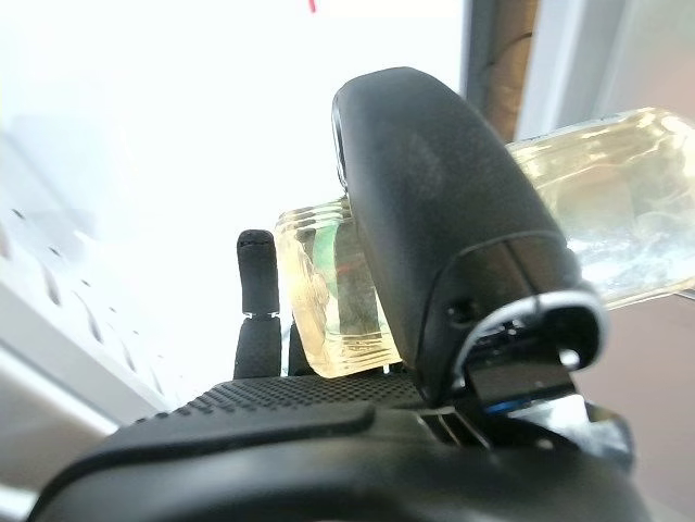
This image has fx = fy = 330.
1. What's the distance between the point at (x=351, y=66) and the point at (x=382, y=58)?
[A] 0.032 m [B] 0.019 m [C] 0.012 m [D] 0.007 m
A
2. Is the separation between the point at (x=382, y=58) and the camera under 0.2 m?
[A] Yes [B] No
B
3. The point at (x=351, y=66) is less than 0.81 m from camera, true?
[A] No [B] Yes
B
4. What depth does the camera see the point at (x=351, y=58) at?
[A] 0.321 m [B] 0.527 m
A
